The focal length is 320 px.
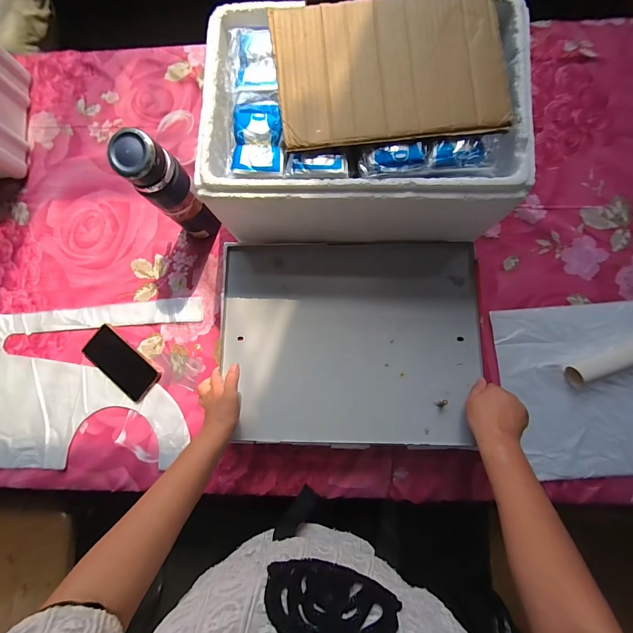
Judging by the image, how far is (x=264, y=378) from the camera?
20.70 inches

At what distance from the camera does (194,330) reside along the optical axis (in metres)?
0.636

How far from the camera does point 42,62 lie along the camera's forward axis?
69.0 centimetres

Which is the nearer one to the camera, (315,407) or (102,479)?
(315,407)

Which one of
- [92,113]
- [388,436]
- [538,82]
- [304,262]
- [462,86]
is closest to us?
[462,86]

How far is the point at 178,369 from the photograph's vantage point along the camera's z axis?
630mm

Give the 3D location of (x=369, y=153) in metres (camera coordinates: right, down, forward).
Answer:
(0.066, -0.204, 0.394)

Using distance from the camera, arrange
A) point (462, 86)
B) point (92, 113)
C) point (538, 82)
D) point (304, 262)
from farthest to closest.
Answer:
point (92, 113), point (538, 82), point (304, 262), point (462, 86)

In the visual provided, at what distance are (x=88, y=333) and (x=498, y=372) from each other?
0.805 m

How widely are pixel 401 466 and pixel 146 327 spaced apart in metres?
0.562

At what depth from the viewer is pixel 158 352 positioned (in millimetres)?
640

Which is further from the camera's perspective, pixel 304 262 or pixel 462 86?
pixel 304 262

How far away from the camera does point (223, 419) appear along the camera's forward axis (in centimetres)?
42.9

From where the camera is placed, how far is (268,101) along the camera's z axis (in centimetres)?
39.4

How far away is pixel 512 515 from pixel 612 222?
578 mm

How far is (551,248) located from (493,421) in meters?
0.379

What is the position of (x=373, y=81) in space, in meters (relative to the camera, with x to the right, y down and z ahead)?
(0.070, -0.287, 0.386)

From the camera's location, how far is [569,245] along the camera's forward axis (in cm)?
59.5

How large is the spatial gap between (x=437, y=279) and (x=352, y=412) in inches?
10.20

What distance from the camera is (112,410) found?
0.626 m

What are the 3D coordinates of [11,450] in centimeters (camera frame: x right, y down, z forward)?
(-59.6, 26.2, 61.5)

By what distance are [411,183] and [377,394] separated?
317 millimetres

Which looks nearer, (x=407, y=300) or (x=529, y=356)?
(x=407, y=300)
